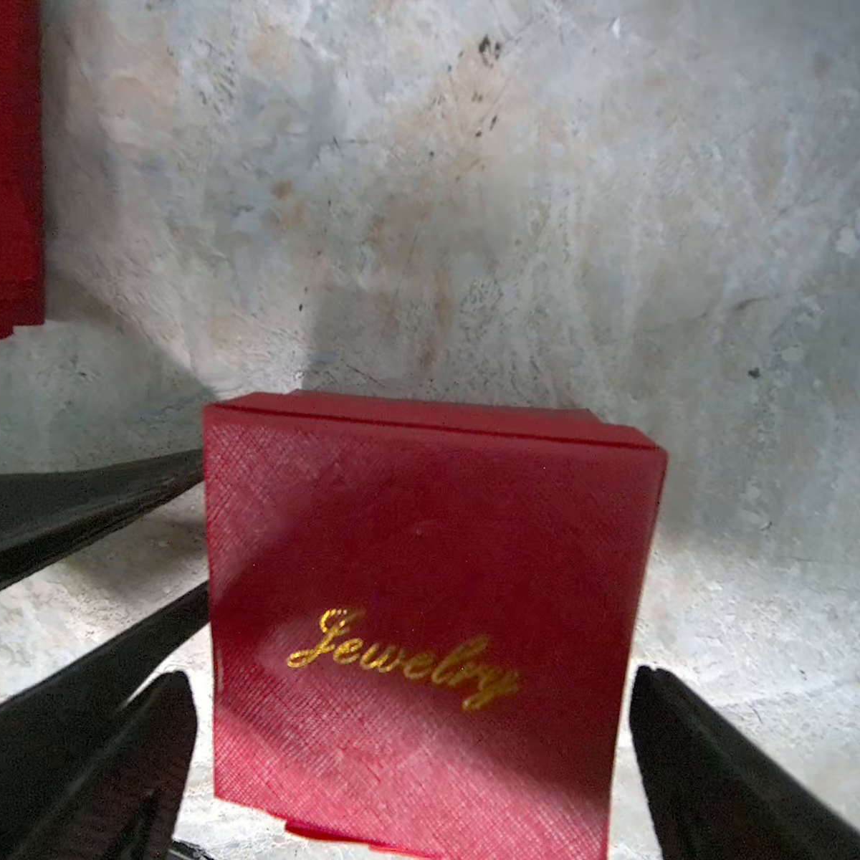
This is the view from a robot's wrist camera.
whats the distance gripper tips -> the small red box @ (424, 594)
0.023 metres

